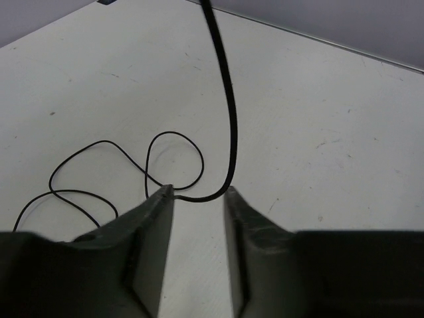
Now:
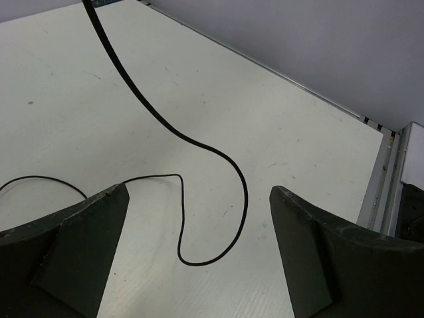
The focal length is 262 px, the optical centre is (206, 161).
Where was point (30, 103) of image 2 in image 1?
[52, 113]
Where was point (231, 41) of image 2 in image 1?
[254, 11]
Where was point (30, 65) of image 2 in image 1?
[49, 75]
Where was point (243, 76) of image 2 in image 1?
[273, 47]
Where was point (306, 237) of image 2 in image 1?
on the gripper
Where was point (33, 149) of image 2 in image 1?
[58, 161]
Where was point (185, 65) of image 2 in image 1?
[206, 47]
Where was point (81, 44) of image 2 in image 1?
[96, 45]
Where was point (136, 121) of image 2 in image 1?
[160, 117]
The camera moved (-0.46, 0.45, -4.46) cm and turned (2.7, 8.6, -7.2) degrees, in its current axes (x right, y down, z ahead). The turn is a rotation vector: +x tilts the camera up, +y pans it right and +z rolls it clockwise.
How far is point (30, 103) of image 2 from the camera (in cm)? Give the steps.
Match in image 1: (52, 113)
Lens distortion: small
Corrected for the turn = (52, 113) rotated by (-2.7, -8.6, 7.2) degrees = (3, 98)
Shift in x = 3 - 30 = -27 px
Pixels from centre = 3 - 206 = -203 px
Depth = (focal length × move right - pixels from centre × move ahead) / shift = (262 × (-0.46) - (-203) × (-4.46)) / (-27) = (-120.52 - 905.38) / (-27) = -1025.9 / (-27) = 38.0 cm
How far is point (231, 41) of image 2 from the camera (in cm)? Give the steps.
Match in image 1: (254, 11)
Lens distortion: small
Corrected for the turn = (254, 11) rotated by (-2.7, -8.6, 7.2) degrees = (230, 34)
Shift in y = 34 - 41 = -7 px, too small to triangulate
Depth by eye ≈ 63.7 cm
